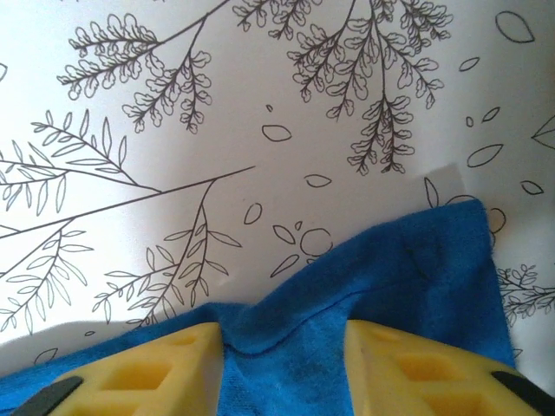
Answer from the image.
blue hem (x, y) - (407, 268)
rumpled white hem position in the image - rumpled white hem not visible
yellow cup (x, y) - yellow cup not visible
